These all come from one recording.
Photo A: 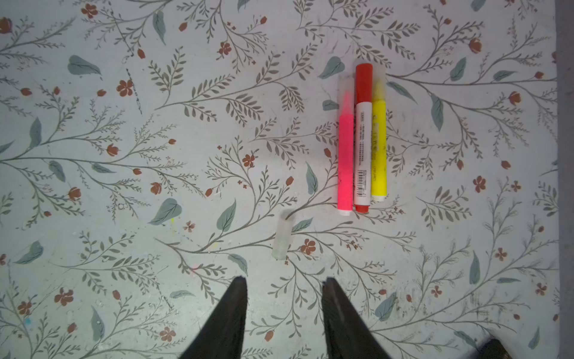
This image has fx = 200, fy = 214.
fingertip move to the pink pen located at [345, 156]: 65 mm to the right, 10 mm up, 131 mm forward
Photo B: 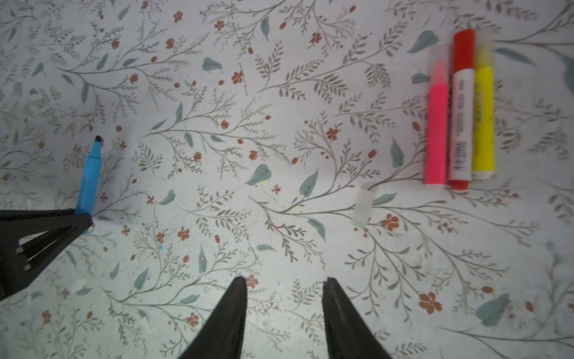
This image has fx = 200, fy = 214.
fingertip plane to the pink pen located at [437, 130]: 127 mm
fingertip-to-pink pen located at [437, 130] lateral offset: 149 mm to the right
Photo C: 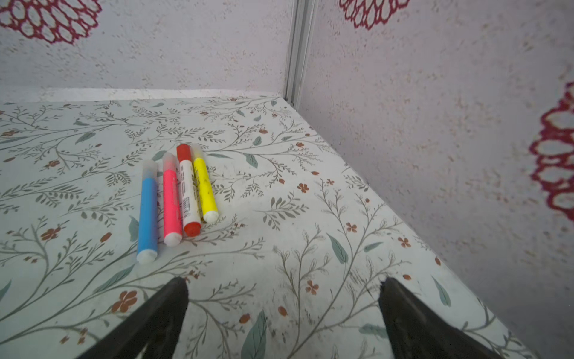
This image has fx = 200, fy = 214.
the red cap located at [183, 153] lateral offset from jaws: 138 mm to the left
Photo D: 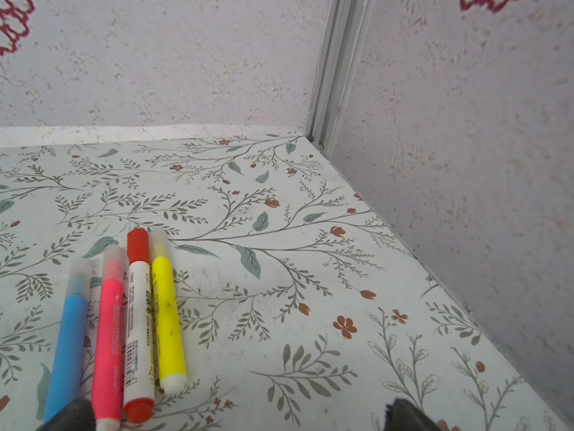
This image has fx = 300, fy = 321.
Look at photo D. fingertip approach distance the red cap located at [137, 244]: 159 mm
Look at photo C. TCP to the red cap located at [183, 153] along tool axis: 200 mm
